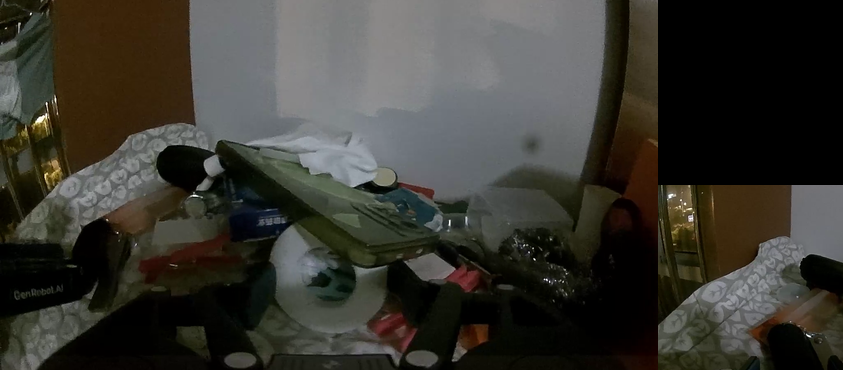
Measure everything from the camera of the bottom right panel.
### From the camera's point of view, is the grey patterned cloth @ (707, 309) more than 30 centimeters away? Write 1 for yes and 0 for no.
0

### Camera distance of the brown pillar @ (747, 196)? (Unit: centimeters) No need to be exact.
approx. 24 centimeters

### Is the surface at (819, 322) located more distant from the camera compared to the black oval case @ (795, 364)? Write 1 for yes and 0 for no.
1

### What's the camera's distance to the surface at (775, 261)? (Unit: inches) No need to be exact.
approx. 11 inches

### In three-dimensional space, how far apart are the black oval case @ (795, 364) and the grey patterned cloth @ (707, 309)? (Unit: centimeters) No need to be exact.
approx. 10 centimeters

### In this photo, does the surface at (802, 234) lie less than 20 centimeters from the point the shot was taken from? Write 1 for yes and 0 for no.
0

